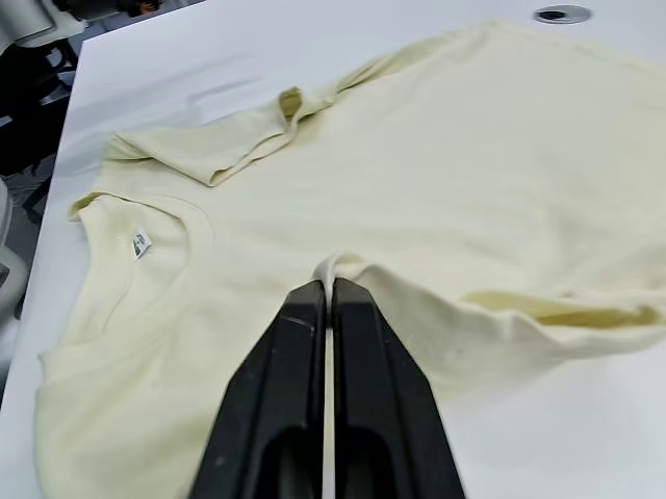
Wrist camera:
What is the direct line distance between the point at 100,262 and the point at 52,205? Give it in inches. 4.9in
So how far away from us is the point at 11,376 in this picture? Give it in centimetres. 17.5cm
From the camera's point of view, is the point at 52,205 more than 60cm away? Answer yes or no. No
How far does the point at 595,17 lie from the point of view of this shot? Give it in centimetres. 35.3cm
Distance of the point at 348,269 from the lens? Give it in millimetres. 105mm
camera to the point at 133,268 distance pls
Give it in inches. 8.2in
